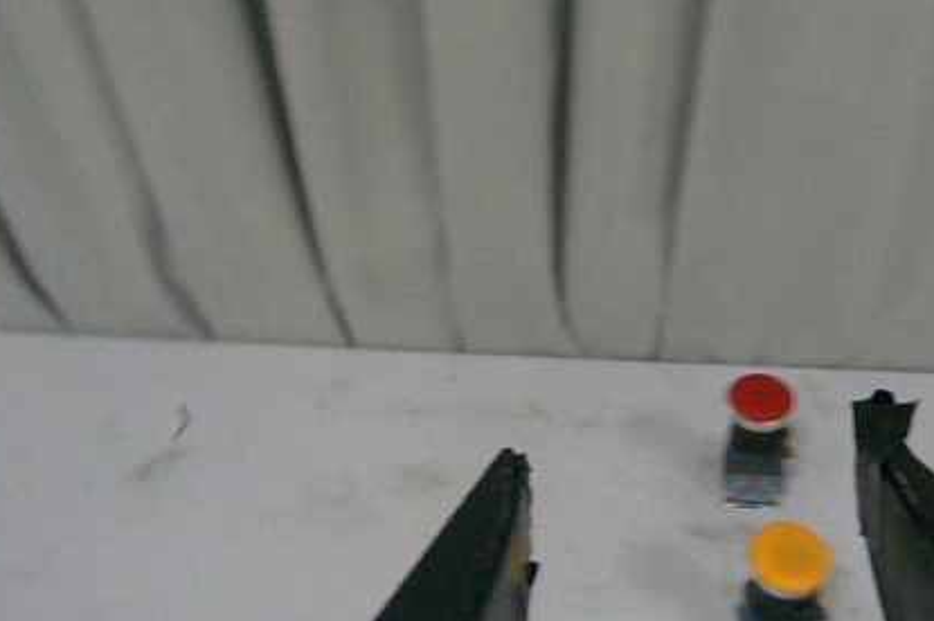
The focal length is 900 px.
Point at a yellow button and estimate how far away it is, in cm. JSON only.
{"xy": [786, 592], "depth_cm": 40.3}
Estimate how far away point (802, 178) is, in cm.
50.6
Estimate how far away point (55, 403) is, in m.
0.618
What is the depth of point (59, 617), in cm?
47.5
